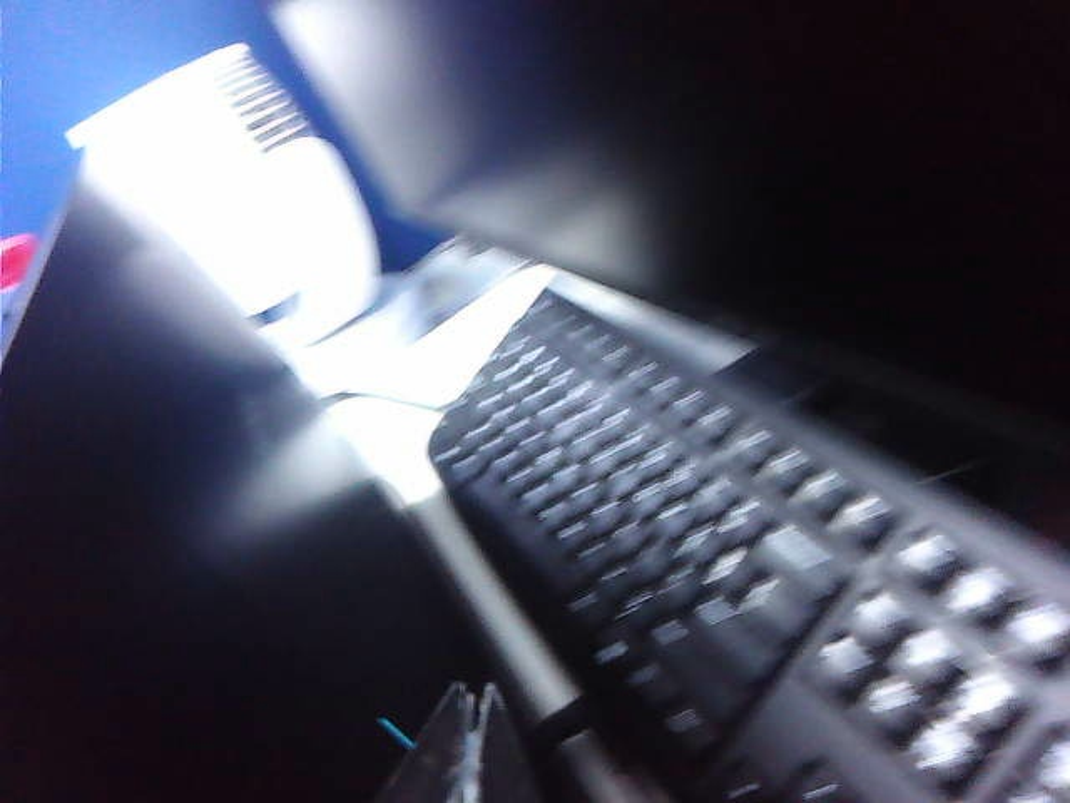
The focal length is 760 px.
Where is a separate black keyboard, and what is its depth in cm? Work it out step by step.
Position in the image: (759, 584)
Opposite edges: (659, 751), (823, 433)
Size in the image = sqrt((823 - 659)^2 + (751 - 433)^2) = 358 px
Actual size ≈ 13.8 cm
Distance = focal length * actual size / size in the image = 760 * 13.8 / 358 = 29.3 cm
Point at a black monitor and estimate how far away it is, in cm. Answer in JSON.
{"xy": [830, 176], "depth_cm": 17.7}
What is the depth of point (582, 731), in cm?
29.4
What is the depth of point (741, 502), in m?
0.317
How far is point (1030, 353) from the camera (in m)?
0.165
